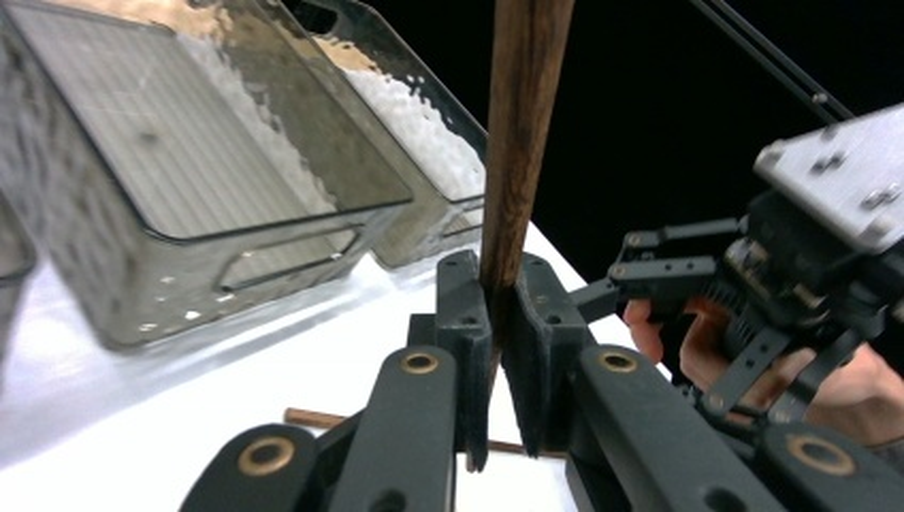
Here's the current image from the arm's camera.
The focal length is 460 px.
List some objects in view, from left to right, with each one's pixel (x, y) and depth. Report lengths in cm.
- clear plastic bin: [18, 259], 12.7 cm
- clear plastic bin: [180, 165], 28.0 cm
- clear plastic bin: [418, 124], 47.7 cm

